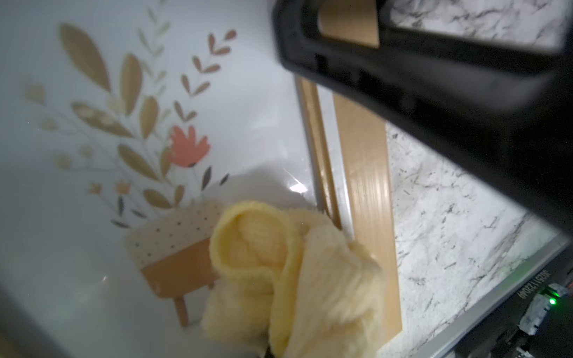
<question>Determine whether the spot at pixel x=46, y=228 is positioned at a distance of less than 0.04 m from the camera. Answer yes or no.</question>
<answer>No.</answer>
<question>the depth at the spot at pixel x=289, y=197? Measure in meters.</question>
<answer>0.092 m.</answer>
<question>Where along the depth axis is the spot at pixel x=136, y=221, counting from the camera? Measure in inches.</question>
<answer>2.9 in.</answer>
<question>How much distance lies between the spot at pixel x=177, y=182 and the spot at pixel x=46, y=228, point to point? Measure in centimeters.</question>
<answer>3.5 cm.</answer>
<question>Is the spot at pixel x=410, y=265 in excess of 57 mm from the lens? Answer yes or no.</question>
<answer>Yes.</answer>
